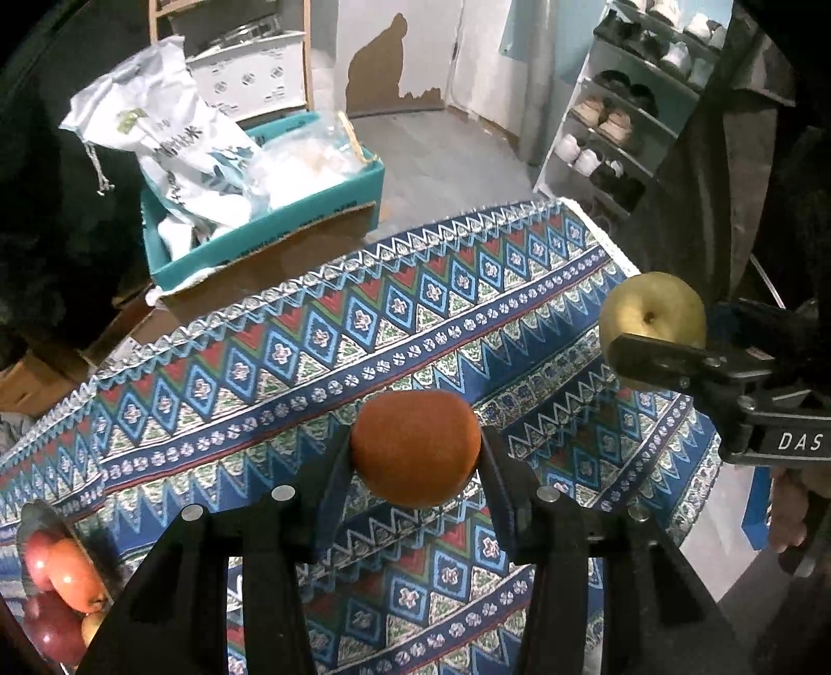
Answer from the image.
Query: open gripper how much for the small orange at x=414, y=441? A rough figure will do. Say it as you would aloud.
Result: Four centimetres.
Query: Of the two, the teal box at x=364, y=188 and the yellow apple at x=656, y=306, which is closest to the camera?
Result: The yellow apple.
